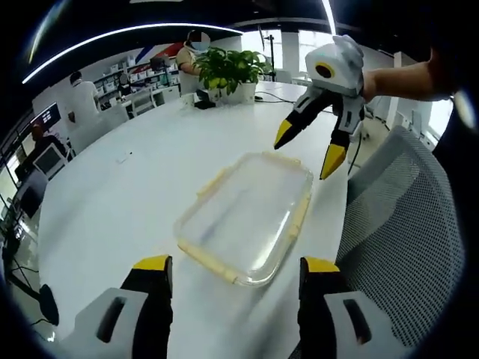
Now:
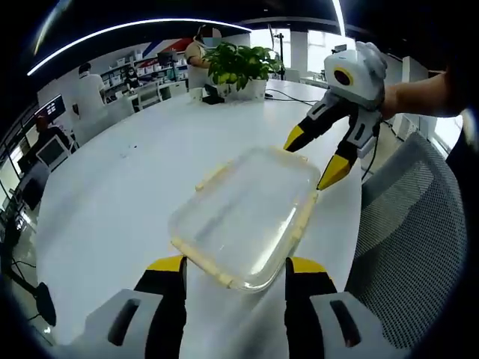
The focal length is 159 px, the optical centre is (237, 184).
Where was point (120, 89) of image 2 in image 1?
[114, 96]
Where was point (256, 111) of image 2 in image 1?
[247, 115]
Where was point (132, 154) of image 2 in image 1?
[129, 161]
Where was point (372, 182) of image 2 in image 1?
[357, 177]
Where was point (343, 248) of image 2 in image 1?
[326, 240]
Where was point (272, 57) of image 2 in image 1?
[262, 60]
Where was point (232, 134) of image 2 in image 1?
[221, 138]
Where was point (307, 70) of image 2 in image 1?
[299, 70]
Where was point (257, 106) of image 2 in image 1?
[247, 109]
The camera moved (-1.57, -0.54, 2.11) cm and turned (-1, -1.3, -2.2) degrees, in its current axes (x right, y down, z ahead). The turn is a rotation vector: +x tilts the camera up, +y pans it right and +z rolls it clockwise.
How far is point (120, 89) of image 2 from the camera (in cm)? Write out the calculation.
In image 1: (114, 96)
Lens distortion: too large to triangulate
Depth by eye ≈ 342.6 cm
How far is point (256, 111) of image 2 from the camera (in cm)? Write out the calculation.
In image 1: (247, 115)
Lens distortion: too large to triangulate
Depth by eye ≈ 56.0 cm
